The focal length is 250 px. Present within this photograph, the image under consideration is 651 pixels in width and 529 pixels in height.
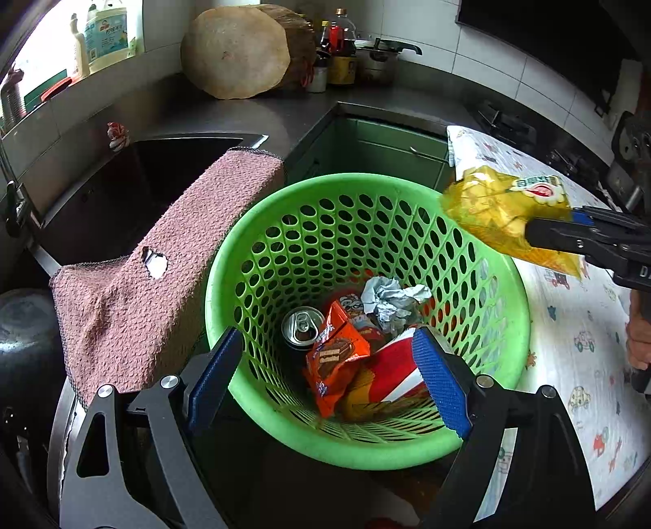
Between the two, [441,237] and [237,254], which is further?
[441,237]

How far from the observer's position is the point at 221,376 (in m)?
0.085

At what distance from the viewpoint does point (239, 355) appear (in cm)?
10.8

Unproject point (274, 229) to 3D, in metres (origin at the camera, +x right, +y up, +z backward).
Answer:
(-0.053, 0.033, -0.241)

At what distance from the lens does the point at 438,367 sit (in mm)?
83

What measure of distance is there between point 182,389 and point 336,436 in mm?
102

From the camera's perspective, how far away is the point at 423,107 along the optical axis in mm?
615

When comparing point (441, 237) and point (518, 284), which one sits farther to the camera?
point (441, 237)

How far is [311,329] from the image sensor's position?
11.42 inches

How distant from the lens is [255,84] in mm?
514

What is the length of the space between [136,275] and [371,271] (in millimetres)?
297

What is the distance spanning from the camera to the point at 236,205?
0.851 ft

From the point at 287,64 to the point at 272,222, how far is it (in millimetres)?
484

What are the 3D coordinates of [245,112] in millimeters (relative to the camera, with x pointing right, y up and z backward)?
(-189, 345, -478)

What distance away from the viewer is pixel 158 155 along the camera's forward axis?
421 millimetres

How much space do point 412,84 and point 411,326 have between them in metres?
1.035

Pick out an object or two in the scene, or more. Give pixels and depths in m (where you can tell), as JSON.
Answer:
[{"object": "orange snack wrapper", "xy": [338, 358], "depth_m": 0.234}, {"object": "printed white cloth", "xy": [578, 318]}, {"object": "round wooden block", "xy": [236, 53]}, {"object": "sink", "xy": [122, 195], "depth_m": 0.416}, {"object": "green perforated trash basket", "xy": [505, 326], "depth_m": 0.175}, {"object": "drink can", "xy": [302, 326], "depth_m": 0.293}]

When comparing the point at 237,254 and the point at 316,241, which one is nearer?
the point at 237,254
